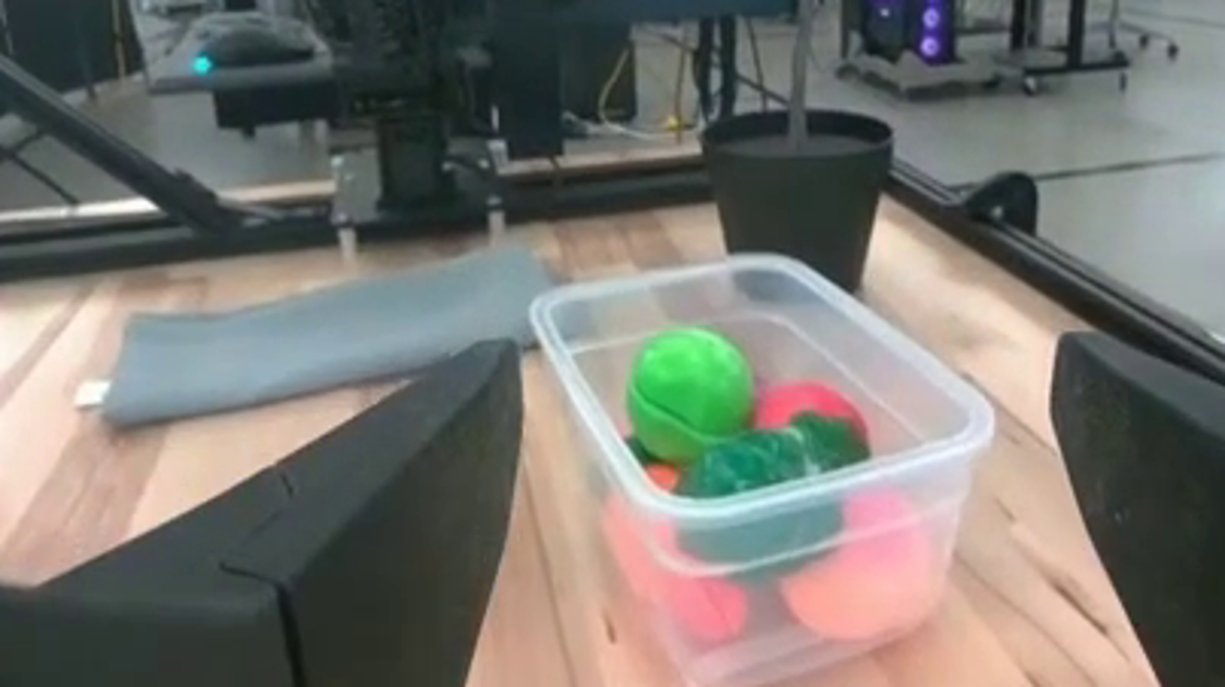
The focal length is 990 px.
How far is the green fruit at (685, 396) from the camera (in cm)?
37.2
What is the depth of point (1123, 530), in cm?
9.2
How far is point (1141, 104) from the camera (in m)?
4.608
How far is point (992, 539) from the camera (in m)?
0.387
